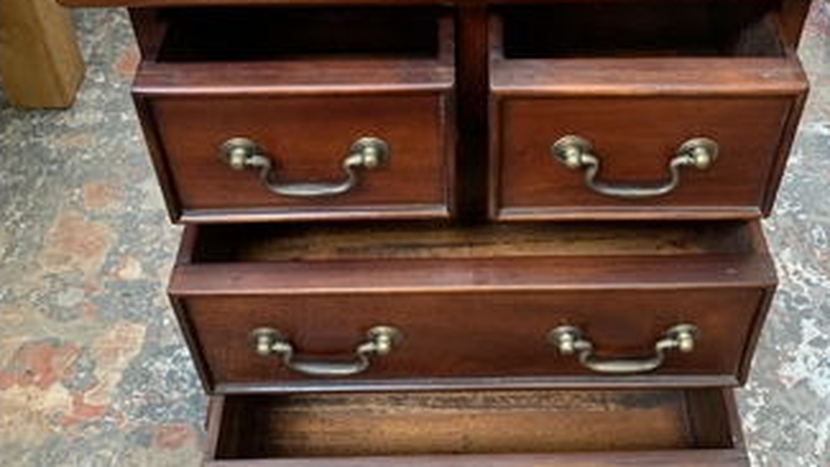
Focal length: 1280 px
### Give me the longest visible dimension of the open drawer at (471, 304). [cm]
42.4

### Taking depth into account, what's the distance between the mahogany chest of drawers at (468, 72) and the open drawer at (471, 304), in cm?
16.6

### What's the distance from my viewpoint to the mahogany chest of drawers at (468, 72), in cm?
85.6

